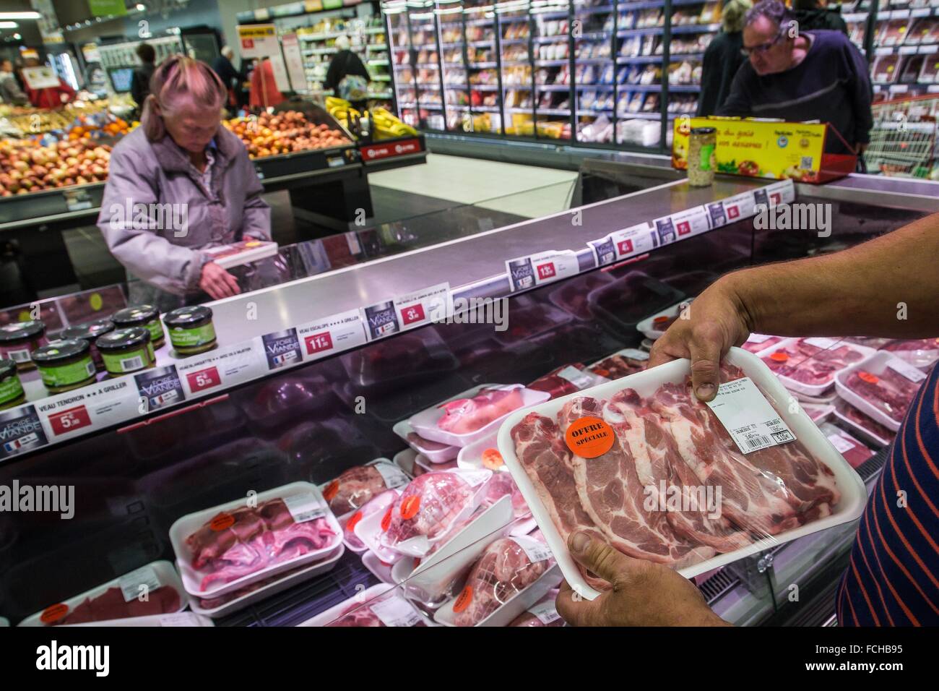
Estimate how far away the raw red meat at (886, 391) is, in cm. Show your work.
Edges: (851, 373), (910, 405)
Actual span ≈ 23.3 cm
Apparent span = sqrt((910 - 851)^2 + (405 - 373)^2) = 67 px
Focal length ≈ 620 px
Depth = focal length * actual span / apparent span = 620 * 23.3 / 67 = 215.6 cm
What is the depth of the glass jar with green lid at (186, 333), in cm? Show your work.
Edges: (164, 324), (212, 313)
Actual span ≈ 12.2 cm
Apparent span = sqrt((212 - 164)^2 + (324 - 313)^2) = 49 px
Depth = focal length * actual span / apparent span = 620 * 12.2 / 49 = 154.4 cm
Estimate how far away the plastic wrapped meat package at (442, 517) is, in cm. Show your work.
Edges: (396, 551), (479, 468)
Actual span ≈ 31.5 cm
Apparent span = sqrt((479 - 396)^2 + (551 - 468)^2) = 117 px
Depth = focal length * actual span / apparent span = 620 * 31.5 / 117 = 166.9 cm
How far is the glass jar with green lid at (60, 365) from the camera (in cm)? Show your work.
Edges: (37, 372), (93, 356)
Actual span ≈ 12.7 cm
Apparent span = sqrt((93 - 37)^2 + (372 - 356)^2) = 58 px
Depth = focal length * actual span / apparent span = 620 * 12.7 / 58 = 135.8 cm
